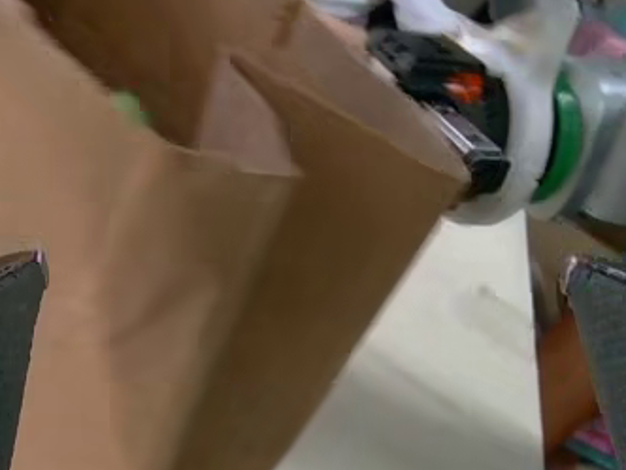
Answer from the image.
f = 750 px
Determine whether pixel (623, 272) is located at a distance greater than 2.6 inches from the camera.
Yes
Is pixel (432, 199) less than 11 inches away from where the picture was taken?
Yes
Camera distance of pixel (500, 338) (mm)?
Close to 466 millimeters.
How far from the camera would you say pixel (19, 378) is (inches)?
Roughly 3 inches.
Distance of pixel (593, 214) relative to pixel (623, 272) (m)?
About 0.22 meters.
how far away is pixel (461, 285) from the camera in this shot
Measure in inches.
Approximately 19 inches.
